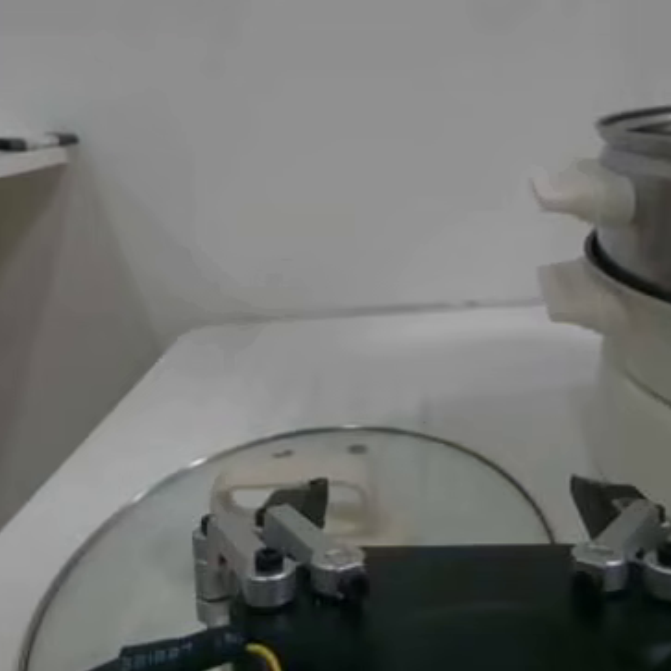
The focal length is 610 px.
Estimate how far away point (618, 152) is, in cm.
30.2
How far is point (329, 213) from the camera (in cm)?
66.6
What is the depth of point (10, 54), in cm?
60.9
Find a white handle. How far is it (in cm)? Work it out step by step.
Pixel: (585, 193)
Edge pixels: (533, 192), (634, 192)
Size in the image = 634 - 533 = 101 px
Actual size ≈ 5.1 cm
Distance = focal length · actual size / size in the image = 610 · 5.1 / 101 = 30.8 cm
